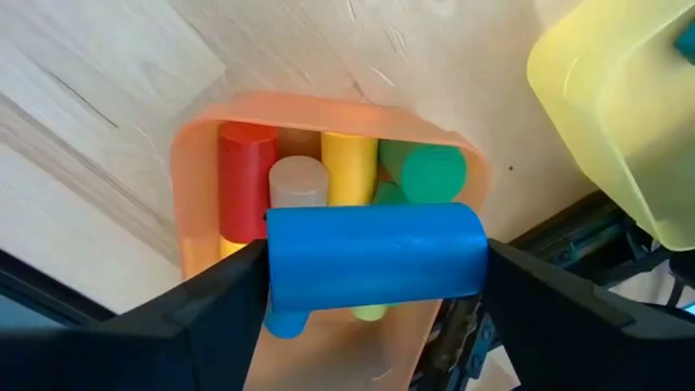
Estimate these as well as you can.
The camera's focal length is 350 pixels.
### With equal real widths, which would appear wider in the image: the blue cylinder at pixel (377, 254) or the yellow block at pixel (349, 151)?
The blue cylinder.

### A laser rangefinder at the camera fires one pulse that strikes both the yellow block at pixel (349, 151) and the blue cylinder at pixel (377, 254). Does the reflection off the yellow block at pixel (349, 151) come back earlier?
No.

